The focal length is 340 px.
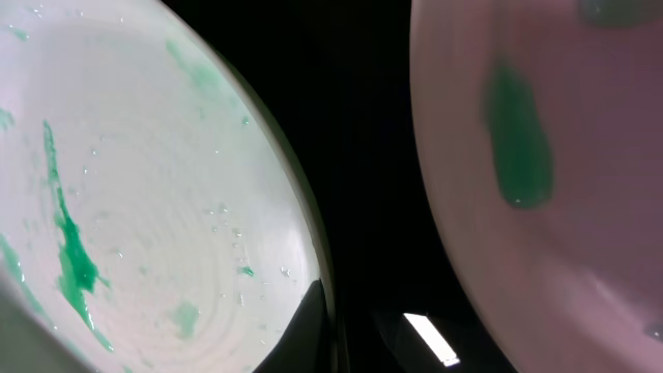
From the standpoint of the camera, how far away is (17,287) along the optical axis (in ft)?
0.511

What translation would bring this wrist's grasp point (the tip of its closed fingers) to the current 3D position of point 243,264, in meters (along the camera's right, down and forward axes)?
(-0.026, -0.010, 0.009)

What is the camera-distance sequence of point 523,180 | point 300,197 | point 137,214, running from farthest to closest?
point 137,214, point 300,197, point 523,180

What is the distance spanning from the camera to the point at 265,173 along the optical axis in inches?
3.71

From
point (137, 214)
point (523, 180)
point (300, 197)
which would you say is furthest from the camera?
point (137, 214)

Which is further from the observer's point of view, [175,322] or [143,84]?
[175,322]

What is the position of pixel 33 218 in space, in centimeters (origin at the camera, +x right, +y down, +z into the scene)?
(-12.5, 1.4, 14.1)

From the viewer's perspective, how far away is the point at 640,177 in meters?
0.061

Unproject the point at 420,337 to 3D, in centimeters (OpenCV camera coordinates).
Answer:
(2.5, 4.2, 9.2)

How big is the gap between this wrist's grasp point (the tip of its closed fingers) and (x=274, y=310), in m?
0.019

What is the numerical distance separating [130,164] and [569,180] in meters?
0.123

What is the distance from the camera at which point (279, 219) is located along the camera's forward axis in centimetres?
9.5

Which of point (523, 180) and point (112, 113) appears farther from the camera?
point (112, 113)

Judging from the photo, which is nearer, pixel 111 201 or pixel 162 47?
pixel 162 47

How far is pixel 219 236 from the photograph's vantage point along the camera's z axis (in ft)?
0.346

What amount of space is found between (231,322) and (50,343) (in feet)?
0.355

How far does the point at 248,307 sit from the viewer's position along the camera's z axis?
108 millimetres

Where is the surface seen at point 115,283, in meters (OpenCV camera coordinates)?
(-0.085, 0.039, 0.133)

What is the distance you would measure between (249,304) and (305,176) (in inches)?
1.86

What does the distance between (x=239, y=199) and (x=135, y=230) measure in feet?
0.164

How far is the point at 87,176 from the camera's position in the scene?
0.400 feet

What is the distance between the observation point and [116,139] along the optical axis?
0.111 m

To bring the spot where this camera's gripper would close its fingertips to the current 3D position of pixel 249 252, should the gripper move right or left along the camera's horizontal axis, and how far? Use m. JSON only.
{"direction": "left", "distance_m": 0.024}

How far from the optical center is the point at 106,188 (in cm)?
12.0

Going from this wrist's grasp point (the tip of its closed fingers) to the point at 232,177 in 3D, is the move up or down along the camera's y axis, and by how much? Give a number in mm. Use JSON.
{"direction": "up", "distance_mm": 37}

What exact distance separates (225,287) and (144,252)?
0.037m

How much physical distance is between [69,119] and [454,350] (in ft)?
0.468
